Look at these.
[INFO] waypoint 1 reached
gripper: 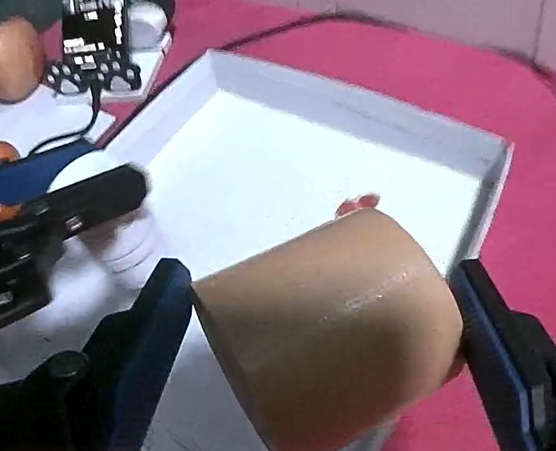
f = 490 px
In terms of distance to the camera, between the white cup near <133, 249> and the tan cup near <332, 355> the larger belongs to the white cup.
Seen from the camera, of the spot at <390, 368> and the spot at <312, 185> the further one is the spot at <312, 185>.
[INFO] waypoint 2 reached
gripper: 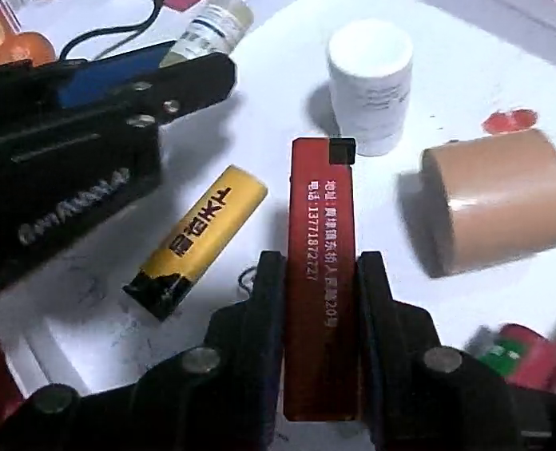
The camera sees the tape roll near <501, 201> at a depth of 6 inches.
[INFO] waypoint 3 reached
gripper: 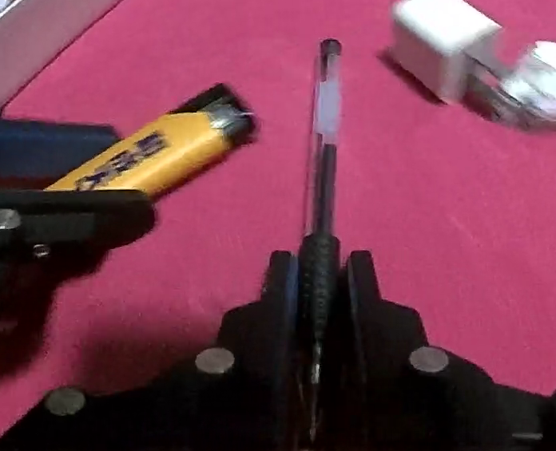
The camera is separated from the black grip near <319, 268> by 5 inches.
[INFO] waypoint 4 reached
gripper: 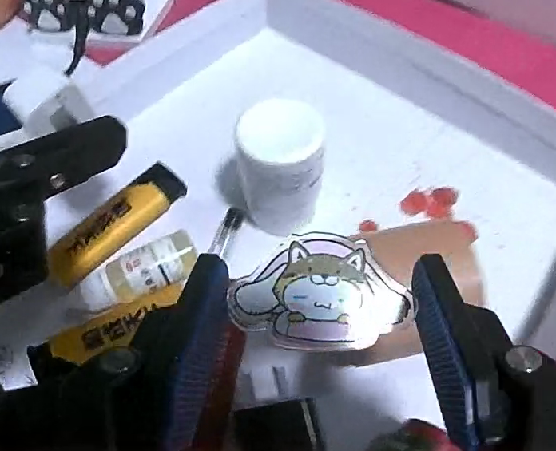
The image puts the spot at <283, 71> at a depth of 12 inches.
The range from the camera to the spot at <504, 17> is 12 inches.
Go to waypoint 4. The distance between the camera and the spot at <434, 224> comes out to 7 inches.
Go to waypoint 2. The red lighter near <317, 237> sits 5 inches from the camera.
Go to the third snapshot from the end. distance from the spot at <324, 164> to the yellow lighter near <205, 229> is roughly 4 inches
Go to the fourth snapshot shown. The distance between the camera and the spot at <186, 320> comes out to 4 inches.
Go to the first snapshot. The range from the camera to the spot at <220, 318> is 4 inches.
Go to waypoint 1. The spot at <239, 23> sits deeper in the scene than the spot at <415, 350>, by 15 inches.
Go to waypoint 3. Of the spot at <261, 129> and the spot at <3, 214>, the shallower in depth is the spot at <3, 214>.
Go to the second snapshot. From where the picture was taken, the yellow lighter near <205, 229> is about 8 inches away.
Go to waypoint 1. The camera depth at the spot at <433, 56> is 15 inches.
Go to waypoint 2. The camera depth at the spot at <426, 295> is 8 inches.
